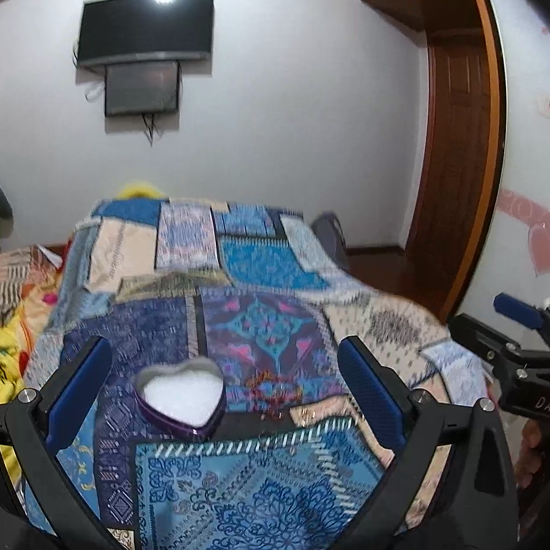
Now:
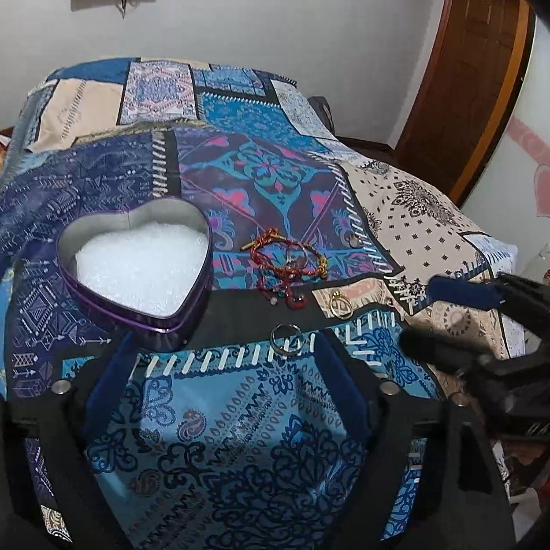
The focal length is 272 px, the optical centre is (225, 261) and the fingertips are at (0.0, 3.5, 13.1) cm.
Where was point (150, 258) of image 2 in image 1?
[189, 392]
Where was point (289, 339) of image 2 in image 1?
[270, 438]
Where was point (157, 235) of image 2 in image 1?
[192, 378]
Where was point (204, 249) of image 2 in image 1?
[220, 389]
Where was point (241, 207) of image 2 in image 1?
[246, 357]
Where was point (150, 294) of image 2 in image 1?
[189, 412]
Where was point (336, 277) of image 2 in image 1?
[307, 400]
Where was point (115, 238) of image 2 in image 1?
[167, 379]
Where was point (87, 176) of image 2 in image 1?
[141, 330]
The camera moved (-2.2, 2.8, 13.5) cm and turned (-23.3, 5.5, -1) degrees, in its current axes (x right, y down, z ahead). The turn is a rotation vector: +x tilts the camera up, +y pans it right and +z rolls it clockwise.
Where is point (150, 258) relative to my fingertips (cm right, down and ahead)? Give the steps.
Same point in image 1: (189, 392)
Lens distortion: too large to triangulate
Depth by eye ≈ 16.0 cm
Right of the camera = (x − centre x) × depth ÷ focal length = (150 − 225) × 16.0 ÷ 272 = -4.4 cm
Down from the camera = (y − centre y) × depth ÷ focal length = (258 − 261) × 16.0 ÷ 272 = -0.2 cm
Offset = (right, down, depth) − fingertips = (-4.4, -0.2, 16.0) − (0.0, 3.5, 13.1) = (-4.4, -3.7, 2.9) cm
Between the fingers? no
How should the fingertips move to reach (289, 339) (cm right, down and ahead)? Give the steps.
Same point in image 1: (270, 438)
Lens distortion: too large to triangulate
Depth by eye ≈ 16.4 cm
Right of the camera ≈ 4.1 cm
Down from the camera ≈ 4.9 cm
Offset = (right, down, depth) − fingertips = (4.1, 4.9, 16.4) − (0.0, 3.5, 13.1) = (4.1, 1.4, 3.3) cm
Between the fingers? no
